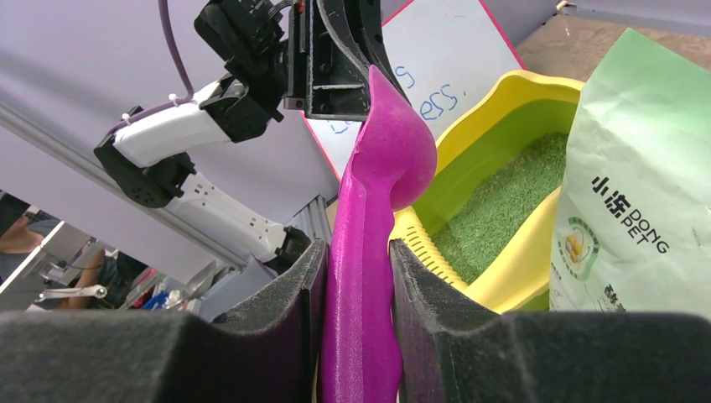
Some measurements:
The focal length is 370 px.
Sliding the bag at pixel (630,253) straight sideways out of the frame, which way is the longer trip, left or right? Left
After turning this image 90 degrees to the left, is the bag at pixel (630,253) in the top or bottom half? Top
